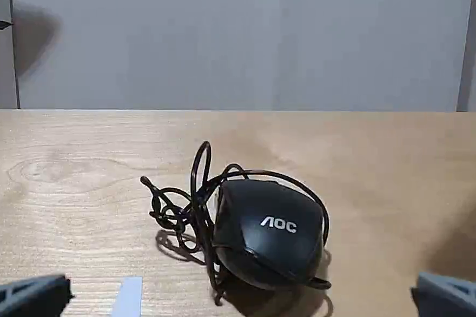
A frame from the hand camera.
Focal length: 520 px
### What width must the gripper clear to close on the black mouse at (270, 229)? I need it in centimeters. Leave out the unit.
5.4

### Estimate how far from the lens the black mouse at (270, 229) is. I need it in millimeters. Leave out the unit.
242

